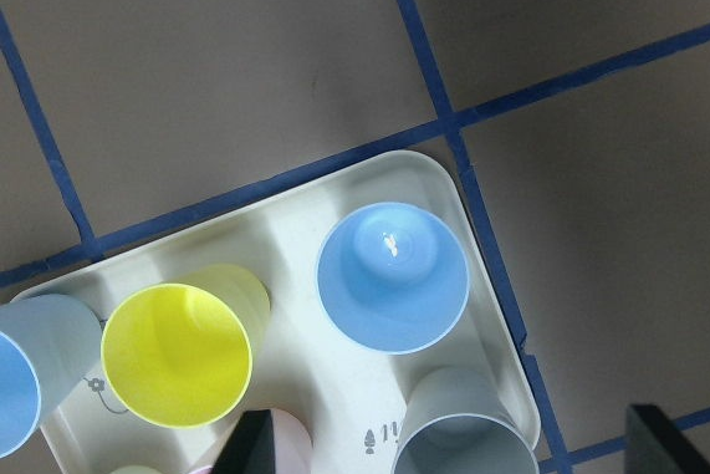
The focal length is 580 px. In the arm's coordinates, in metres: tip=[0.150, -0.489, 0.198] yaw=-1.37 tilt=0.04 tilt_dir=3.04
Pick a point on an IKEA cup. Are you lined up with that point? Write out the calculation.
IKEA cup: pixel (392, 276)
Where the gripper would land: (425, 264)
Offset right in the image ≈ -0.021 m
Offset up in the image ≈ -0.009 m
Image right, in the arm's axes = (cos(yaw), sin(yaw)) = (cos(-1.37), sin(-1.37)) = (0.199, -0.980)
Image up, in the arm's axes = (-sin(yaw), cos(yaw)) = (0.980, 0.199)
Move = offset right · image right + offset up · image up = -0.021 · (0.199, -0.980) + (-0.009) · (0.980, 0.199) = (-0.013, 0.019) m
New position = tip + move = (0.150, -0.489) + (-0.013, 0.019) = (0.137, -0.470) m
Distance to move = √((-0.013)² + 0.019²) = 0.023 m
Lined up (within 0.02 m)? 0.023 ≥ 0.02, so no
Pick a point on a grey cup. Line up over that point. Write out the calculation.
Grey cup: pixel (463, 460)
Where the gripper would land: (425, 264)
Offset right in the image ≈ 0.022 m
Offset up in the image ≈ -0.119 m
Image right, in the arm's axes = (cos(yaw), sin(yaw)) = (cos(-1.37), sin(-1.37)) = (0.199, -0.980)
Image up, in the arm's axes = (-sin(yaw), cos(yaw)) = (0.980, 0.199)
Move = offset right · image right + offset up · image up = 0.022 · (0.199, -0.980) + (-0.119) · (0.980, 0.199) = (-0.112, -0.045) m
New position = tip + move = (0.150, -0.489) + (-0.112, -0.045) = (0.038, -0.534) m
Distance to move = √((-0.112)² + (-0.045)²) = 0.121 m
Lined up already (within 0.02 m)? 0.121 ≥ 0.02, so no
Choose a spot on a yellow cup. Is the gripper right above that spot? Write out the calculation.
Yellow cup: pixel (174, 345)
Where the gripper would land: (425, 264)
Offset right in the image ≈ -0.144 m
Offset up in the image ≈ -0.040 m
Image right, in the arm's axes = (cos(yaw), sin(yaw)) = (cos(-1.37), sin(-1.37)) = (0.199, -0.980)
Image up, in the arm's axes = (-sin(yaw), cos(yaw)) = (0.980, 0.199)
Move = offset right · image right + offset up · image up = -0.144 · (0.199, -0.980) + (-0.040) · (0.980, 0.199) = (-0.068, 0.133) m
New position = tip + move = (0.150, -0.489) + (-0.068, 0.133) = (0.082, -0.356) m
Distance to move = √((-0.068)² + 0.133²) = 0.149 m
Lined up (within 0.02 m)? 0.149 ≥ 0.02, so no
